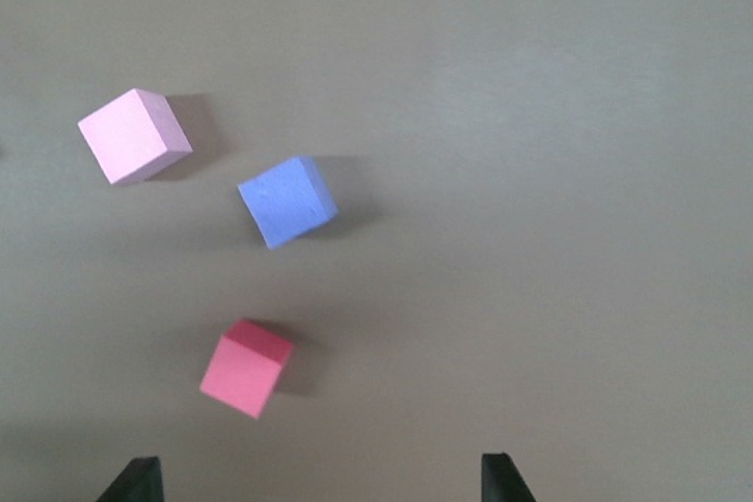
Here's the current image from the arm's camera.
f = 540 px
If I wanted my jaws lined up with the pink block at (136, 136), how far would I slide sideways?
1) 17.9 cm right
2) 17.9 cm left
2
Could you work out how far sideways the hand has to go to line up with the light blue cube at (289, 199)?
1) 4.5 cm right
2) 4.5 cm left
2
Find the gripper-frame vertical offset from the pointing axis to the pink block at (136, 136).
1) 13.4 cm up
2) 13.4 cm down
1
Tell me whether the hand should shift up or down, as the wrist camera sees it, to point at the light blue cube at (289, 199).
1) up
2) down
1
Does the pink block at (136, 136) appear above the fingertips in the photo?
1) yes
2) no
1
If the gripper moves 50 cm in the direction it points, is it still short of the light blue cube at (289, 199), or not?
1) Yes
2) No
2
